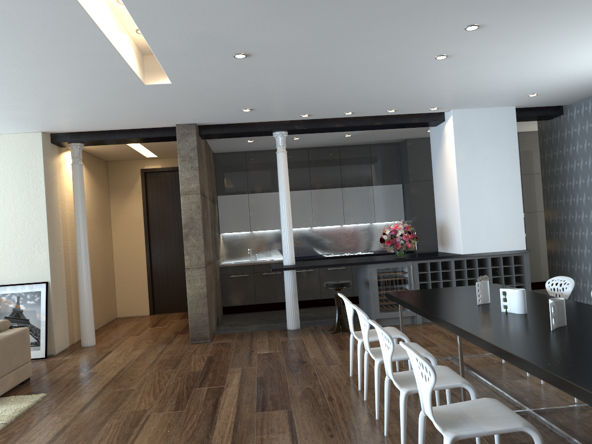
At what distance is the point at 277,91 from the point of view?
18.6ft

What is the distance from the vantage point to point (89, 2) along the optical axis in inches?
137

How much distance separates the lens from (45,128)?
21.9ft

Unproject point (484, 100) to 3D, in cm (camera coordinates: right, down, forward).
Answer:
(251, -162, 683)

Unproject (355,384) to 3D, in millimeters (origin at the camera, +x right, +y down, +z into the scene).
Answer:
(544, 1490, 4709)

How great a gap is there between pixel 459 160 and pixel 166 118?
408 cm

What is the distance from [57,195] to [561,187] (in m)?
7.48

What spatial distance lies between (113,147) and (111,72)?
3.97 metres

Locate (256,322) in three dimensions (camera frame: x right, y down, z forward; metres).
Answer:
(-0.63, 1.62, 8.22)

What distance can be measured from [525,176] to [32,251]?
27.6 ft

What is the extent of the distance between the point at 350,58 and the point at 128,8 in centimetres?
210

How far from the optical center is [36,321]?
22.1 feet

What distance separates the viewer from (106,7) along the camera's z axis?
12.8 ft

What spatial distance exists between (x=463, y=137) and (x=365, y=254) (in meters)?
3.05

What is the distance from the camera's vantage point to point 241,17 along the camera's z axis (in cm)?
366

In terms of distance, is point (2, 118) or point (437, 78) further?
point (2, 118)

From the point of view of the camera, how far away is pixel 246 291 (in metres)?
9.28

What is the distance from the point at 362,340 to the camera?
456 cm

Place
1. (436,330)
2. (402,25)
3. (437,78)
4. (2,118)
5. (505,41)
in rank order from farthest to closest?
(436,330)
(2,118)
(437,78)
(505,41)
(402,25)

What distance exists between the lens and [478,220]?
727 cm

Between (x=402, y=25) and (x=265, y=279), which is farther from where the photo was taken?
(x=265, y=279)

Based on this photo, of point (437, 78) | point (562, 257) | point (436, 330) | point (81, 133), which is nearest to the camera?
point (437, 78)
